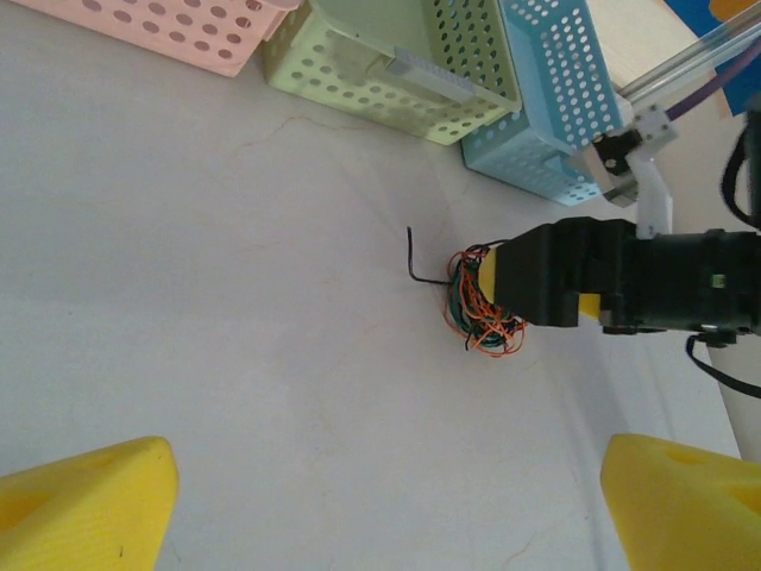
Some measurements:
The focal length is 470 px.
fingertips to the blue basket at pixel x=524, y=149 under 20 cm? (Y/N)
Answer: N
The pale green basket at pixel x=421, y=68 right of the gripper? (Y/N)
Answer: Y
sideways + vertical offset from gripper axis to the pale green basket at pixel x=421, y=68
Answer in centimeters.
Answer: right by 2 cm, up by 7 cm
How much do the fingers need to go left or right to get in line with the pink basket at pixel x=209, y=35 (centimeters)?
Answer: left by 11 cm
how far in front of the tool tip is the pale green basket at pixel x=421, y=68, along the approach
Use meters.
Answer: 0.29 m
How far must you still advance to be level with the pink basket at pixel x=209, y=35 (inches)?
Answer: 10 in
